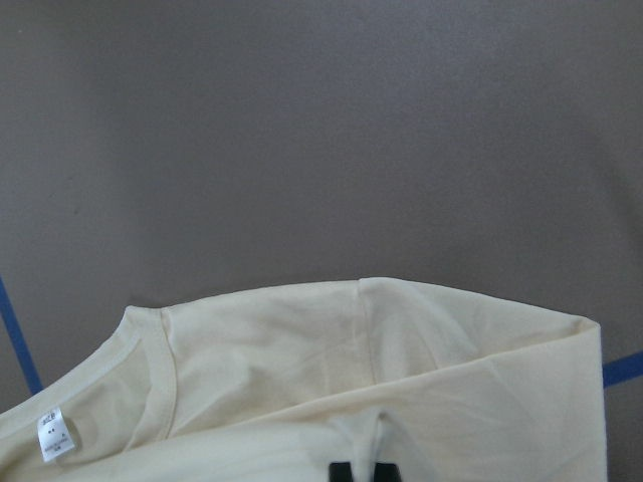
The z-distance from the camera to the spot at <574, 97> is 21 centimeters.
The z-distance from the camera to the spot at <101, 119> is 28 centimeters.
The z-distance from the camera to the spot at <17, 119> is 29 centimeters.
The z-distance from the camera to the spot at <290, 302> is 24 centimeters.
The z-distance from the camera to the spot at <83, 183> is 28 centimeters.
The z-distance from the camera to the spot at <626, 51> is 21 centimeters.
